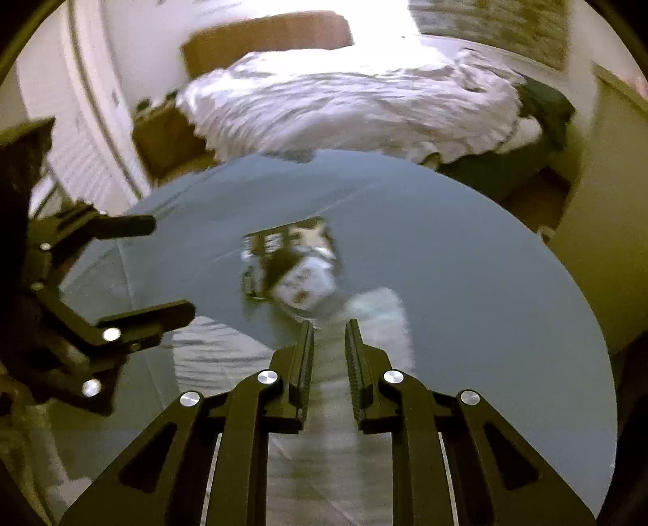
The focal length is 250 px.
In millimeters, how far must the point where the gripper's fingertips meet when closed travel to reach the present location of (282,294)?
42

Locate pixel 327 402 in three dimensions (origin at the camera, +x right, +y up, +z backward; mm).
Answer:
(0, -65, -111)

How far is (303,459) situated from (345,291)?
0.096 meters

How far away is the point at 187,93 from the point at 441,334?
6.598 ft

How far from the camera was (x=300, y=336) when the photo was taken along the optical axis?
102mm

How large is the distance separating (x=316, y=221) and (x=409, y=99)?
0.540m

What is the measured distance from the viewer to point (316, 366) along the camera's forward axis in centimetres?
12.4

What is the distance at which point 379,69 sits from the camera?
1.144m

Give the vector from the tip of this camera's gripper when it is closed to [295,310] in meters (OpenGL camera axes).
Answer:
(-0.019, 0.014, -0.014)

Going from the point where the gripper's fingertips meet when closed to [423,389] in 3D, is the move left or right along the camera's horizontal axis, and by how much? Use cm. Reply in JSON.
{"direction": "right", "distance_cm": 3.0}

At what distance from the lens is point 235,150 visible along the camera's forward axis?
69.8 centimetres

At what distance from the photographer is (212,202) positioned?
213 millimetres

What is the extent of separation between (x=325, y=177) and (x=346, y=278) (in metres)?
0.106

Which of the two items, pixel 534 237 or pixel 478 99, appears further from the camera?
pixel 478 99

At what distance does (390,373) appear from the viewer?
0.077 metres

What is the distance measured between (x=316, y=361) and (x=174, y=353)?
3.66 inches

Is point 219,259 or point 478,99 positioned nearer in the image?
point 219,259

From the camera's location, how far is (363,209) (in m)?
0.182

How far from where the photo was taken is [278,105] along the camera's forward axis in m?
0.678

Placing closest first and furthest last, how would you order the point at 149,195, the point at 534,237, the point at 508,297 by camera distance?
the point at 508,297, the point at 534,237, the point at 149,195

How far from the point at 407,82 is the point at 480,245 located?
1230 millimetres

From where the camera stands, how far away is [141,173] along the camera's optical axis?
124.5cm

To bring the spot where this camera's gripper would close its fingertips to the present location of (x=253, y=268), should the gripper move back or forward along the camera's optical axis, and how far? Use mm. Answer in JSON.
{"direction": "forward", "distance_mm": 36}

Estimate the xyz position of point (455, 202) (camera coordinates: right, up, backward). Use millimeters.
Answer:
(102, 54, -176)

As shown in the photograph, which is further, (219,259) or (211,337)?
(219,259)

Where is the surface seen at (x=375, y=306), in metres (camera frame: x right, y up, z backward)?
(0.027, -0.020, -0.138)

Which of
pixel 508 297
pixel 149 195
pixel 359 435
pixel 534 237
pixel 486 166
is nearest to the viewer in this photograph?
pixel 359 435
